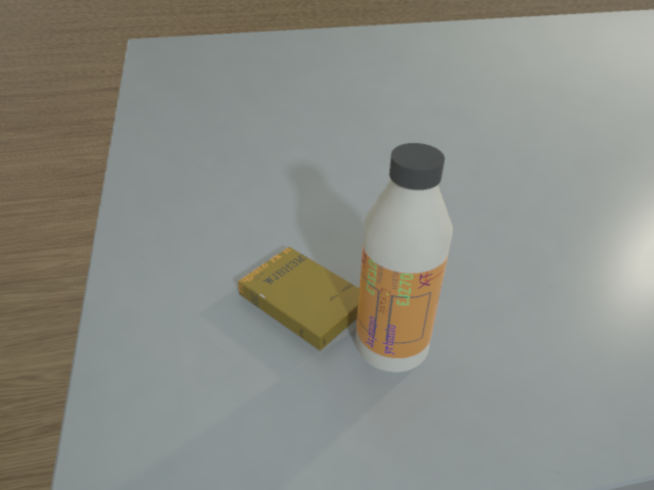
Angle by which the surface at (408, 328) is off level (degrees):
90 degrees
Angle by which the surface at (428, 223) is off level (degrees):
66 degrees
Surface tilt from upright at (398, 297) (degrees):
0 degrees
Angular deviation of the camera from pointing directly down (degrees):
50 degrees
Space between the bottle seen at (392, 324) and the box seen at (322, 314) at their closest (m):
0.007 m
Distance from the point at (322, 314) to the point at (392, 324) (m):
0.068 m
